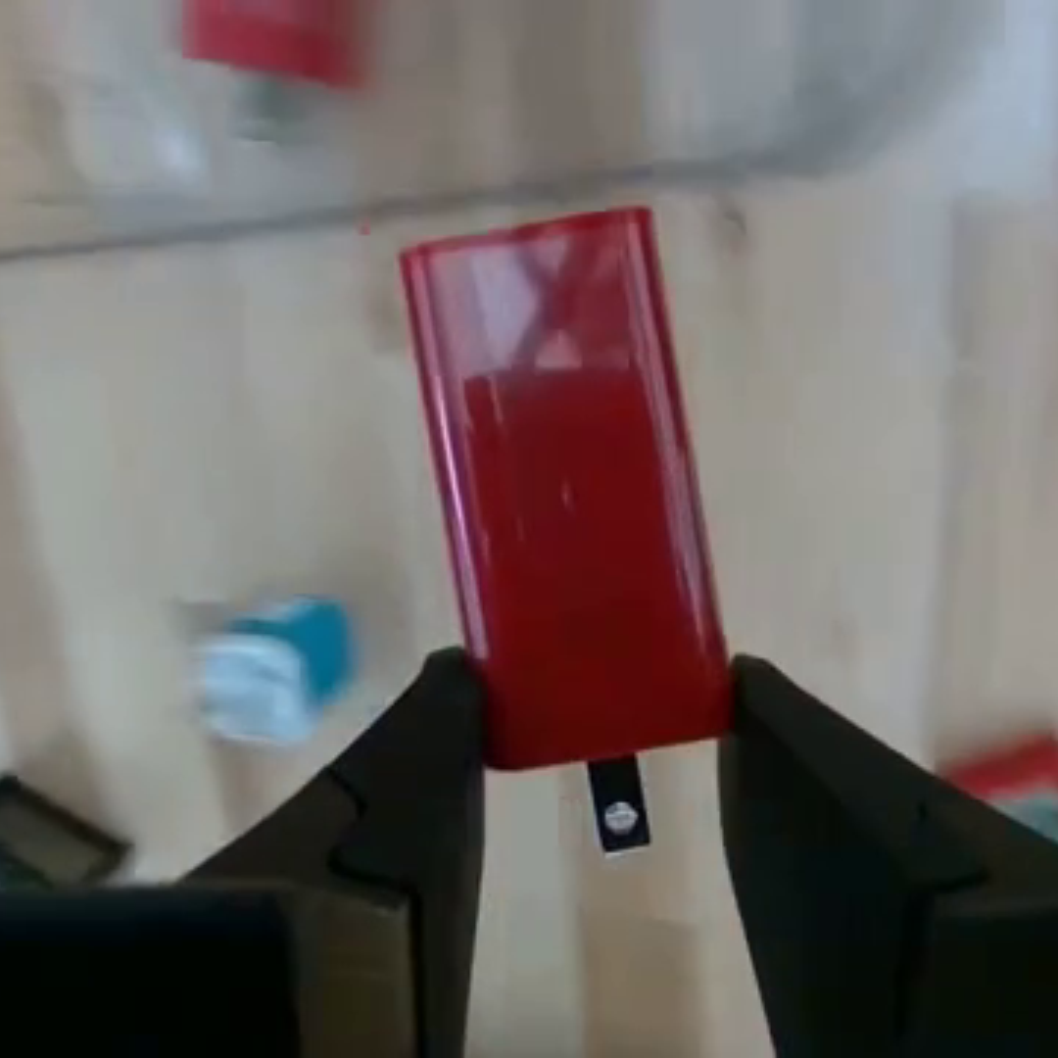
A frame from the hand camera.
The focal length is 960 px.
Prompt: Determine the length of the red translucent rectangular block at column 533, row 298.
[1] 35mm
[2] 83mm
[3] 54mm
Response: [3] 54mm

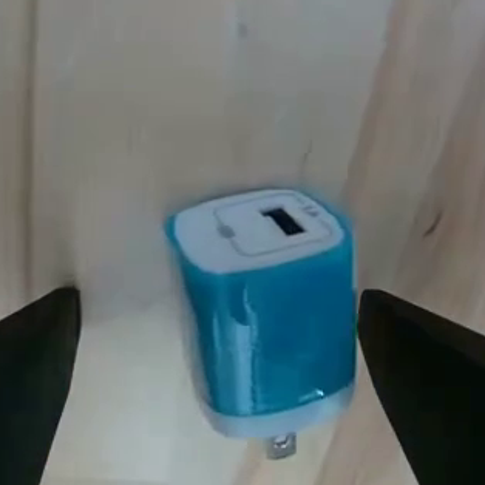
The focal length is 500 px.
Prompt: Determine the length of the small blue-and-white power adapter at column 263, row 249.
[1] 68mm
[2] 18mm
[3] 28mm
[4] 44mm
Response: [4] 44mm

